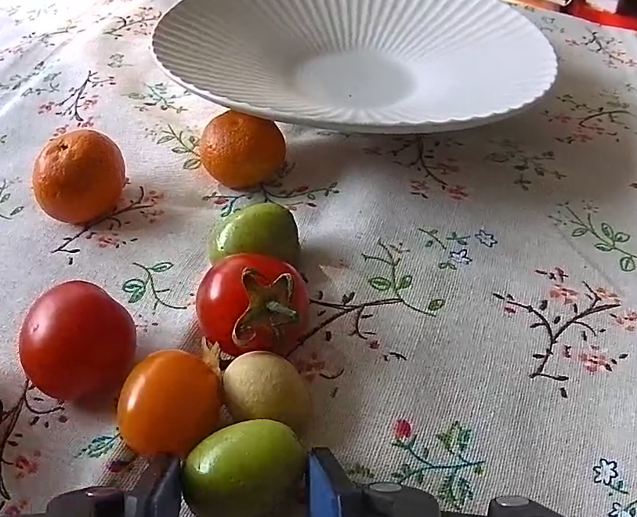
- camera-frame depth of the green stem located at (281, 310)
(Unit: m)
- 0.171 m.
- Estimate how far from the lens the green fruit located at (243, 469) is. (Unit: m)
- 0.124 m.
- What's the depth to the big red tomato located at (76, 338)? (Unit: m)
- 0.165 m.
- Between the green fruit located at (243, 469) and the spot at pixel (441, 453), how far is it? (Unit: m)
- 0.066 m.
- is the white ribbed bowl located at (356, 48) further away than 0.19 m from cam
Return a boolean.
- True
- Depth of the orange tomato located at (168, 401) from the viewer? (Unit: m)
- 0.151 m.
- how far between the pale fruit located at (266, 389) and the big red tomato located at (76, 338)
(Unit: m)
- 0.060 m.
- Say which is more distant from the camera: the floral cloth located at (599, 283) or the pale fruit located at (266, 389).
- The floral cloth.
